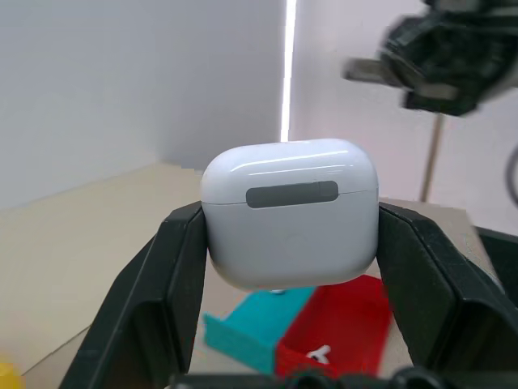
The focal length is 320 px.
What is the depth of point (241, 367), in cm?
26.7
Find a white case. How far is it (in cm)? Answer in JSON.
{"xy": [290, 208], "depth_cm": 8.8}
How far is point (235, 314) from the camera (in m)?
0.326
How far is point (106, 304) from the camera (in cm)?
6.2
